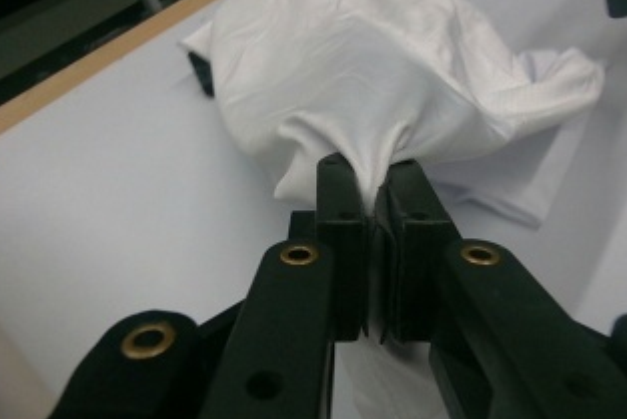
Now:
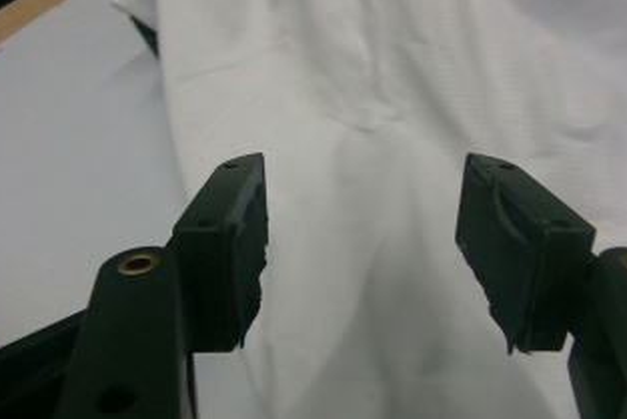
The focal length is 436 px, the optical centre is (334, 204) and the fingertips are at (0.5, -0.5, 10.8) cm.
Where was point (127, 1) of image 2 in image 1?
[193, 42]
